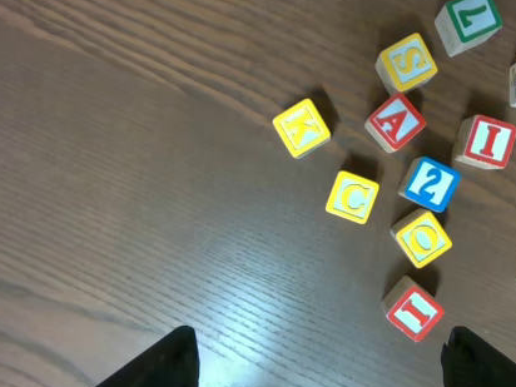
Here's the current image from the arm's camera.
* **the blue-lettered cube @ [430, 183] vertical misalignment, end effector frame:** Down 0.034 metres.
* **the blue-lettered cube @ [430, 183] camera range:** 0.275 metres.
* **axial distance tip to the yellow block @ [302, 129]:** 0.199 metres.
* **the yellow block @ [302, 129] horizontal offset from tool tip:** Left 0.010 metres.
